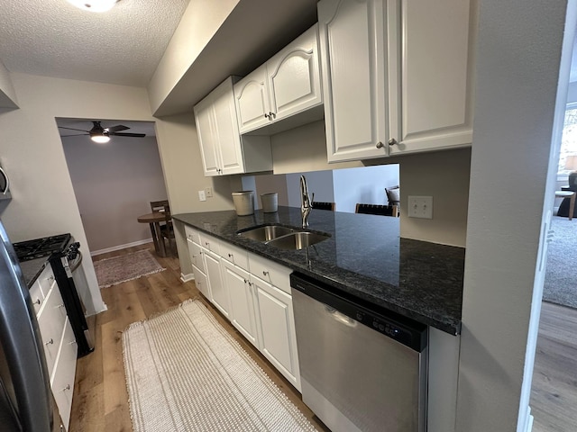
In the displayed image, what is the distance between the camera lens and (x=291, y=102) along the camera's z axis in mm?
1464

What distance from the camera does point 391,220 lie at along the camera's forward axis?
178cm

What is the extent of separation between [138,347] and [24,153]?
7.01ft

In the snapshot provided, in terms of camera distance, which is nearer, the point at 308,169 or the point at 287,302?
the point at 287,302

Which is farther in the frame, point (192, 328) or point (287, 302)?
point (192, 328)

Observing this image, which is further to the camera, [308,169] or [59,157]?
[59,157]

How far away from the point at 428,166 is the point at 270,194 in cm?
167

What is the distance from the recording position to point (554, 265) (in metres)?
2.81

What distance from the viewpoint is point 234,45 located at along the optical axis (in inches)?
59.6

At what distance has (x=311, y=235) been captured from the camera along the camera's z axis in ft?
5.75

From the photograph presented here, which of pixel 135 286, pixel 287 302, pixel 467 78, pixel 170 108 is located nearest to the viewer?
pixel 467 78

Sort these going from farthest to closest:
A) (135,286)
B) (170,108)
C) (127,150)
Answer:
(127,150), (135,286), (170,108)

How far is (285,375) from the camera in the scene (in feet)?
4.84

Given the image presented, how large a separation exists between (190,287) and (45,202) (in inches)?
68.0

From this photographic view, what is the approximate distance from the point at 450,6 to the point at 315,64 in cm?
63

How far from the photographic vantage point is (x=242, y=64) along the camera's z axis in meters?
1.79

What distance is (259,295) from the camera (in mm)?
1524

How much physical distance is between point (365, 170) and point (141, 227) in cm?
506

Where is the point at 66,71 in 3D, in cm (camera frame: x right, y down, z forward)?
(-210, -137, 225)

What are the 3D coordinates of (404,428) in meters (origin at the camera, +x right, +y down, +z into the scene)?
(0.40, 0.75, 0.83)

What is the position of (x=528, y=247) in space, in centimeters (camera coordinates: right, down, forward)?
(54, 7, 54)

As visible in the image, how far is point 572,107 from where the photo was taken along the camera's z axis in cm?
489

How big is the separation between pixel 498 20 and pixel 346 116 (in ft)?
2.23
